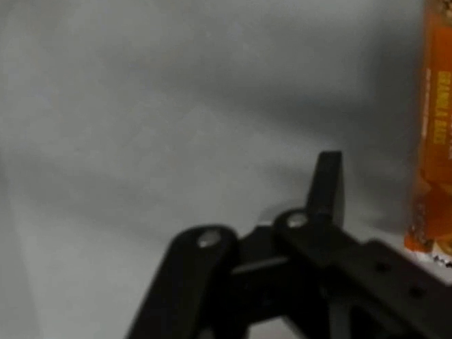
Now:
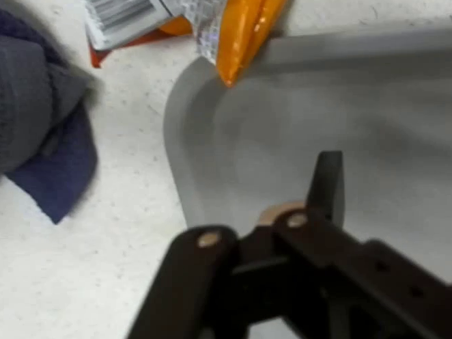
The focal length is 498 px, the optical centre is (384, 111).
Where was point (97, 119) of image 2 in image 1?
out of view
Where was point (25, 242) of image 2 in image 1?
out of view
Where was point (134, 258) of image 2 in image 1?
out of view
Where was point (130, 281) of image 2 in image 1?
out of view
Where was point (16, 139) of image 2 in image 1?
out of view
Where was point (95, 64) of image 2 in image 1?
out of view
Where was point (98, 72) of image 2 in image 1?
out of view
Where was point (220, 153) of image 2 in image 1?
out of view
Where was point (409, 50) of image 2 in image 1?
out of view
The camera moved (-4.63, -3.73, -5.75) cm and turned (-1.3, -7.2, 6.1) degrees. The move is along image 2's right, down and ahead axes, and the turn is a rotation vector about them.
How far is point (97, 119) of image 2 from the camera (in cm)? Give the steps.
In image 1: out of view, so can't triangulate
Estimated depth: about 28.5 cm
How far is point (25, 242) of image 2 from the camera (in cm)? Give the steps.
In image 1: out of view, so can't triangulate
Estimated depth: about 32.8 cm
